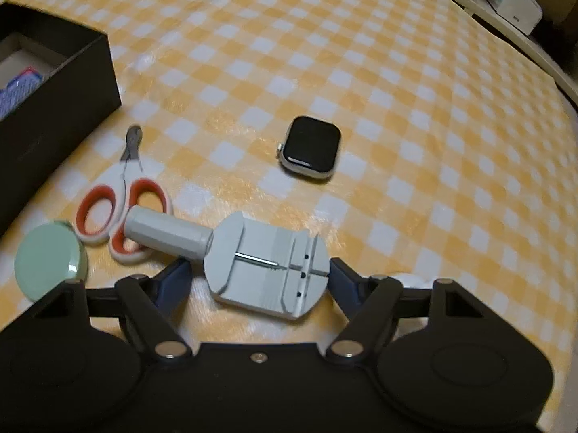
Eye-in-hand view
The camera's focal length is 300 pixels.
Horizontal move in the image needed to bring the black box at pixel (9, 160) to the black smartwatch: right.
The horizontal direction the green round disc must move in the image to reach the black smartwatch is right.
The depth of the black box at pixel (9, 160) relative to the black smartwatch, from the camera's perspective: closer.
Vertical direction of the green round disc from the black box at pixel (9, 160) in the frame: down
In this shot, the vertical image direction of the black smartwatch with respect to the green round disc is up.
